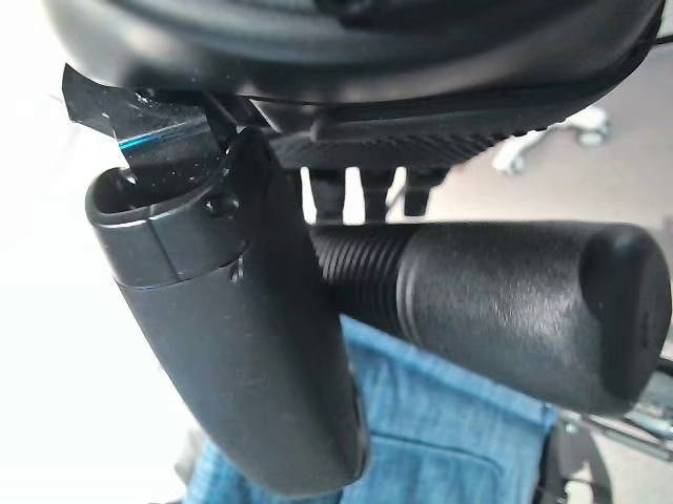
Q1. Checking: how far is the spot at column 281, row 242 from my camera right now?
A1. 6.8 centimeters.

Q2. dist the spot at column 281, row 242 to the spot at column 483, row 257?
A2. 4.3 centimeters.

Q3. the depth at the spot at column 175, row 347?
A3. 6.7 centimeters.

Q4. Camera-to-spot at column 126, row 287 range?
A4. 6.2 centimeters.

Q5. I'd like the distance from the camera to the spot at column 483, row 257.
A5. 6.8 centimeters.

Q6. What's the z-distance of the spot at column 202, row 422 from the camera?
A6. 7.6 centimeters.

